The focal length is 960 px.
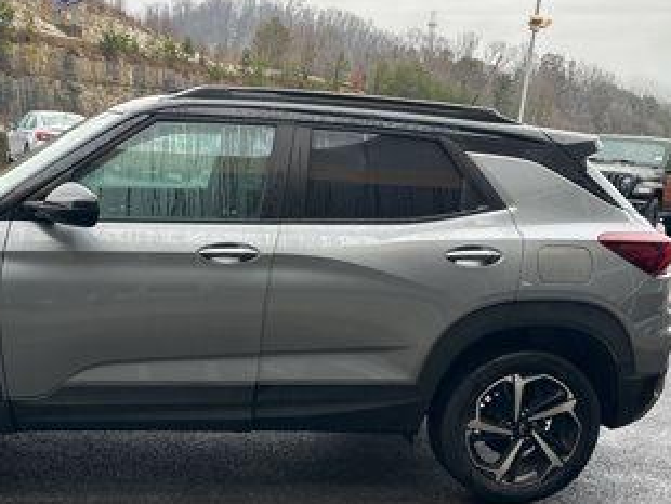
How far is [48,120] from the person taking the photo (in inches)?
880

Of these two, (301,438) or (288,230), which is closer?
(288,230)

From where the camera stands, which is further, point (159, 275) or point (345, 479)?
point (345, 479)

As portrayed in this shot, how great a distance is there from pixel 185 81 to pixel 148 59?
3024mm

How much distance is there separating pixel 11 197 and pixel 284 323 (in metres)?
1.30

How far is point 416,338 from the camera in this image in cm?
444

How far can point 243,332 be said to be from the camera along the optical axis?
421cm

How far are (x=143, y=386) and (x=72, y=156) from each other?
1043 millimetres

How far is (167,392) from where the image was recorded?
4.17 m

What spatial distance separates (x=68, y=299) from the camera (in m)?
3.98

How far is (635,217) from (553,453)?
1205 millimetres

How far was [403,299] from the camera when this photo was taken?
4392 millimetres

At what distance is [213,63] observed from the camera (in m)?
80.0

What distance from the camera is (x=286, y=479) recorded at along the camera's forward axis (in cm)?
481

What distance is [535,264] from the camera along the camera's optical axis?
4561mm

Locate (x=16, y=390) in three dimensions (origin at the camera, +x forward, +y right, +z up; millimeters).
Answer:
(4016, -1379, -595)

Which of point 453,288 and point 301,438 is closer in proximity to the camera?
point 453,288

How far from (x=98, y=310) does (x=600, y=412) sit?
2472mm

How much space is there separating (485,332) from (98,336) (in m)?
1.76

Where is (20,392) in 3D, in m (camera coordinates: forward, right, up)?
(4.02, -1.36, -0.61)

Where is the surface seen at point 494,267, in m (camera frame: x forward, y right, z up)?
(4.50, 0.71, -0.08)
